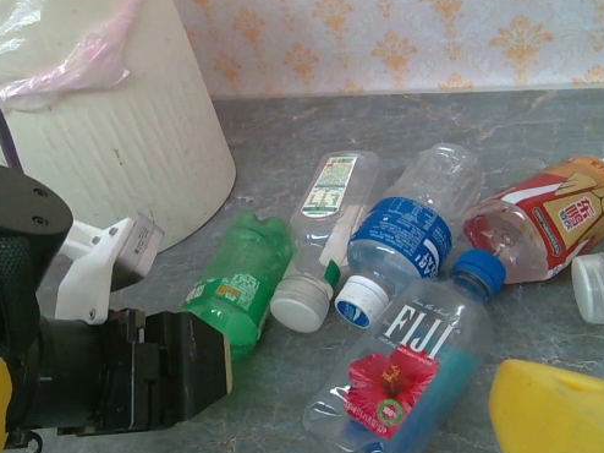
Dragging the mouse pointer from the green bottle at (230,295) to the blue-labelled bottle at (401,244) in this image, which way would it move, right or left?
right
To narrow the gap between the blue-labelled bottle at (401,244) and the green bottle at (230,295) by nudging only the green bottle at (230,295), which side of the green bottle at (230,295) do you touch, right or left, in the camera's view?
left
